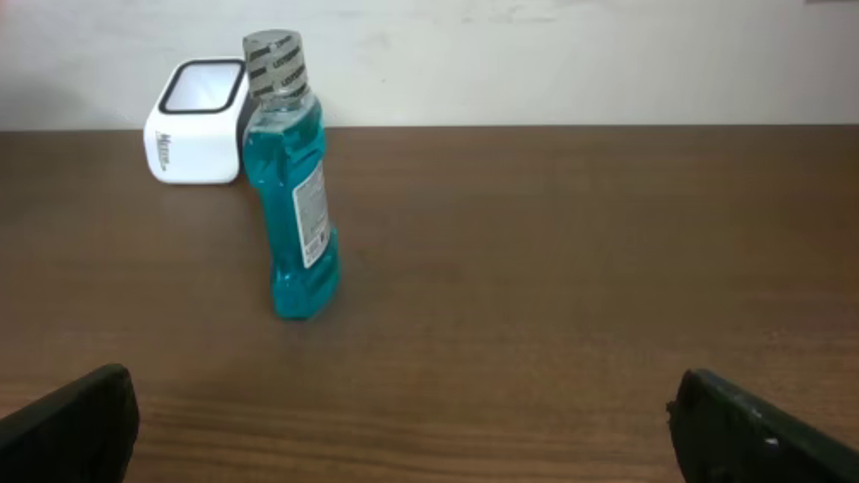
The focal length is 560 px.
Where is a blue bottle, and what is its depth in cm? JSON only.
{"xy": [282, 140], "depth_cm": 29.6}
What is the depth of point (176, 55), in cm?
62.4
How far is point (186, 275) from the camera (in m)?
0.410
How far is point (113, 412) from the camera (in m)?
0.088
